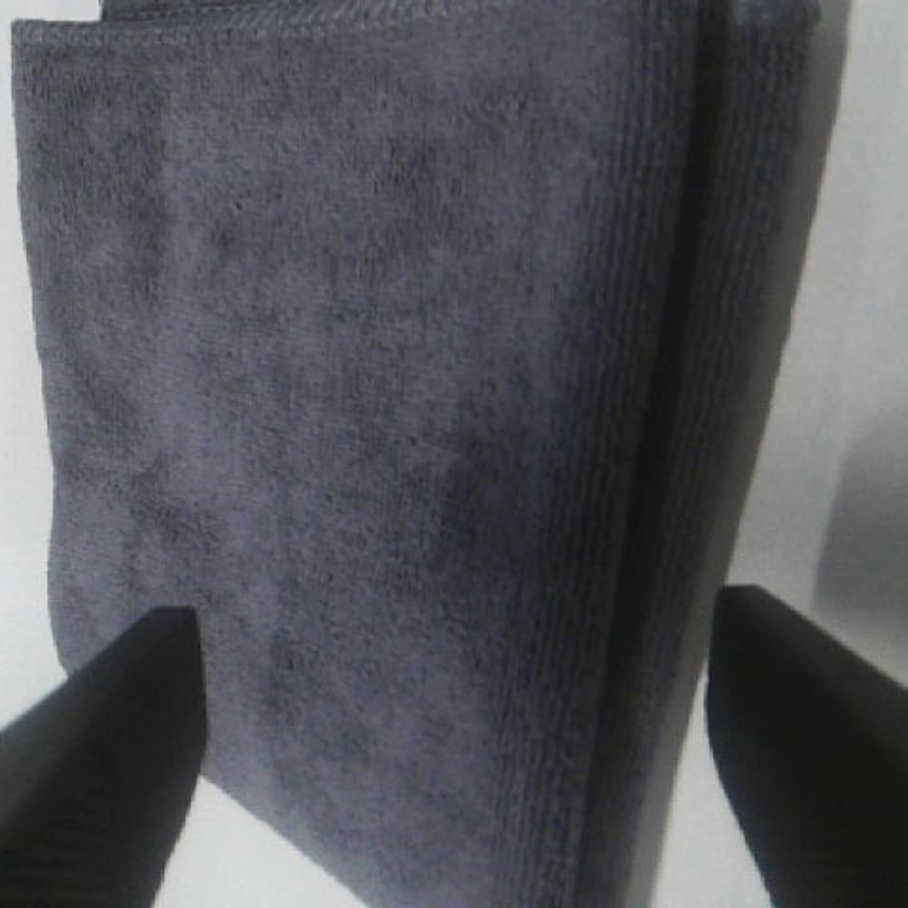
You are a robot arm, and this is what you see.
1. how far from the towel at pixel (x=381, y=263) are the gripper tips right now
2.5 in.
